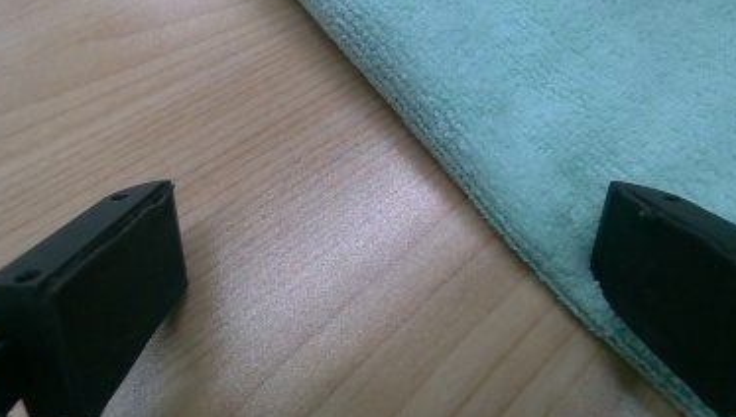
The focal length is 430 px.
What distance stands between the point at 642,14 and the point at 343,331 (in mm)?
123

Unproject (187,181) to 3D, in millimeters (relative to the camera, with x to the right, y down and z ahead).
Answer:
(-45, -7, 105)

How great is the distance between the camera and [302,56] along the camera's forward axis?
0.399 ft

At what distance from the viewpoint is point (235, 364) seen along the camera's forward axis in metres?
0.089

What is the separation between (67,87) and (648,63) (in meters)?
0.158

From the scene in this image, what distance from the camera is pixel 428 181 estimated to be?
0.107m

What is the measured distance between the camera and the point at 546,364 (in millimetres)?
92

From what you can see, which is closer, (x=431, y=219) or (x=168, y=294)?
(x=168, y=294)

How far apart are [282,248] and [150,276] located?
31mm

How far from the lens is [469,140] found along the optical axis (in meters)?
0.097

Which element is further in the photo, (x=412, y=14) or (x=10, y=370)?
(x=412, y=14)

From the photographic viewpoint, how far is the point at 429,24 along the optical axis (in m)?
0.107

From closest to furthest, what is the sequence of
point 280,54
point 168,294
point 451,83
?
point 168,294
point 451,83
point 280,54

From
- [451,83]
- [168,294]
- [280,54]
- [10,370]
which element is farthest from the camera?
[280,54]

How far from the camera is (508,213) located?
0.092m

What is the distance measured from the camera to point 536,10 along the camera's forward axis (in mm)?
120

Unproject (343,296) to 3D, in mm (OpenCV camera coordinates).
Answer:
(-6, 20, 96)

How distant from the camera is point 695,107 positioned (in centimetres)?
10.8

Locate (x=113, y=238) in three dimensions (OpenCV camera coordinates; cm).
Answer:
(-4.0, 0.5, 6.6)

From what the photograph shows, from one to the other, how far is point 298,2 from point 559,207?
0.096 meters

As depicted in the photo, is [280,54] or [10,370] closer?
[10,370]

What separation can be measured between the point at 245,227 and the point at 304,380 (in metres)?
0.037
